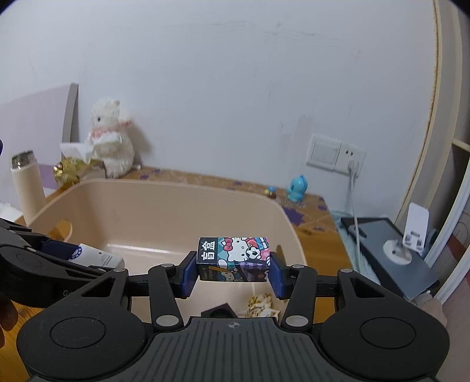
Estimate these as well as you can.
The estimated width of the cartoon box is 29 millimetres.
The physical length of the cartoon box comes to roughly 44 millimetres.
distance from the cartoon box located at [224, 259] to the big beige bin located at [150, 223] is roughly 222 millimetres
